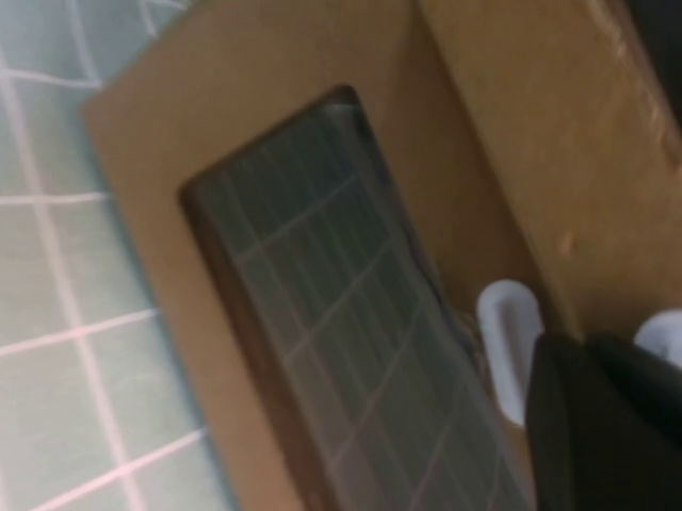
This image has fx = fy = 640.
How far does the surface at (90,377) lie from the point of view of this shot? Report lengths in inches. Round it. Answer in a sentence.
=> The z-distance from the camera to the surface at (90,377) is 9 inches.
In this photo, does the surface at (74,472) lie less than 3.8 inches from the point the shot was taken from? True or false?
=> false
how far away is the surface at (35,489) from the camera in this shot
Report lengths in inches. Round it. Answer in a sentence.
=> Along the camera's viewing axis, the surface at (35,489) is 8 inches out.
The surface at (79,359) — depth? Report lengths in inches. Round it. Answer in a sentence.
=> The surface at (79,359) has a depth from the camera of 9 inches.
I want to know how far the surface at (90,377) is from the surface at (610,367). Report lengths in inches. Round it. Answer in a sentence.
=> Taking depth into account, the surface at (90,377) and the surface at (610,367) are 7 inches apart.
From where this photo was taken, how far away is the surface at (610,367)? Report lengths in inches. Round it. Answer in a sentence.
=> The estimated depth of the surface at (610,367) from the camera is 4 inches.
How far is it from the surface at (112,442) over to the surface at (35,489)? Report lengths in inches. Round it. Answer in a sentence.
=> A straight line from the surface at (112,442) to the surface at (35,489) would be 1 inch long.
